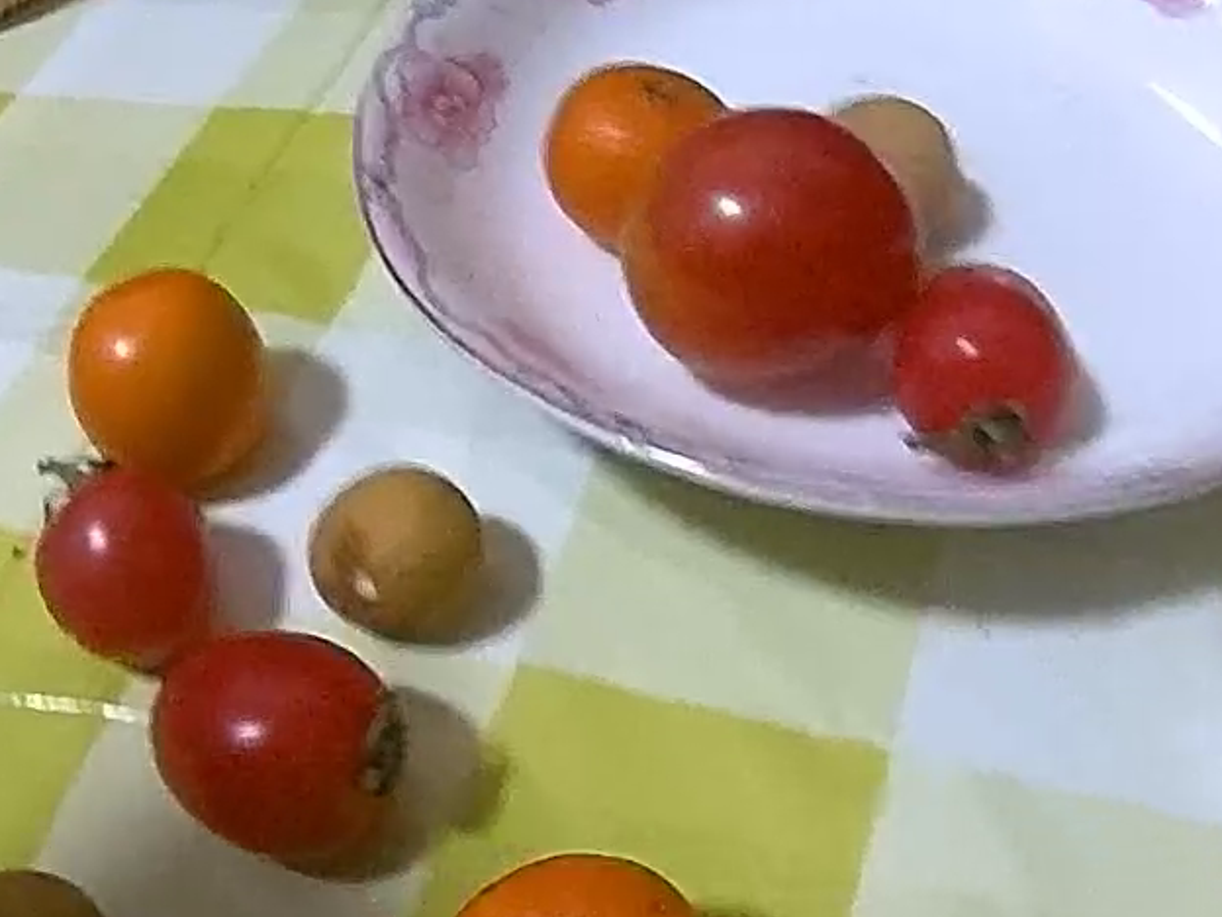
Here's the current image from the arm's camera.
Assuming x increases rightward, does the small round tan fruit at 394,541 have a smaller x-coordinate than the image's centre pixel?
Answer:
Yes
Would it be false to say the small round tan fruit at 394,541 is to the left of the small red fruit at 982,363 from the camera's view?
Answer:
No
If the photo is cropped starting at the lower edge, would the small red fruit at 982,363 be removed before the small round tan fruit at 394,541?
Answer:
No
To group a napkin with the small red fruit at 982,363, which side of the photo, left or right, should it be placed on?
Answer:
Right
